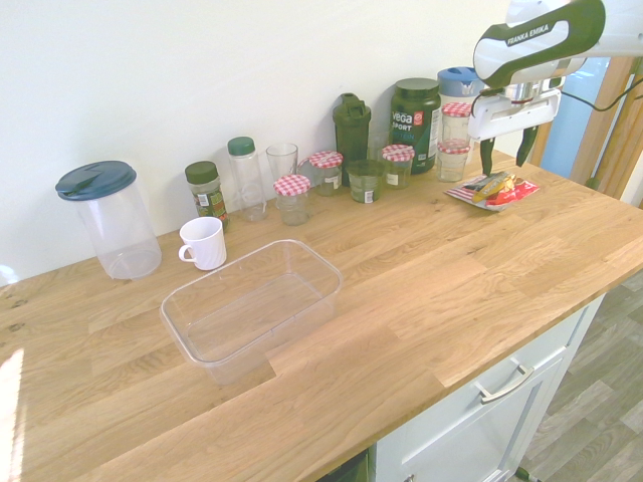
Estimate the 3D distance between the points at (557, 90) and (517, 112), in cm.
8.3
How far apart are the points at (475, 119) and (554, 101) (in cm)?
17.6
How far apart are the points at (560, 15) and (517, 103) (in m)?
0.289
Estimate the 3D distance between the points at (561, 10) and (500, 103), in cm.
27.9
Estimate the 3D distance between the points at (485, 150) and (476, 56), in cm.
23.4
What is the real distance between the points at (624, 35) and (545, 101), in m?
0.373
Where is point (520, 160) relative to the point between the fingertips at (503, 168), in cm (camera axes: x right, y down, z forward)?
3.8, -1.8, -0.2
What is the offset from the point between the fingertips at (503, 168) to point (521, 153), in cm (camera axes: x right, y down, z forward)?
3.5, -3.1, -1.1
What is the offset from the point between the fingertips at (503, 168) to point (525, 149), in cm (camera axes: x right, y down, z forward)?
3.6, -3.7, -2.6
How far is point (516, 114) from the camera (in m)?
0.807
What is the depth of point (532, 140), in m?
0.866
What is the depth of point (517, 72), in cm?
63.1
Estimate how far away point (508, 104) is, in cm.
78.7
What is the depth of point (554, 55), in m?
0.531
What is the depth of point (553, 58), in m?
0.539
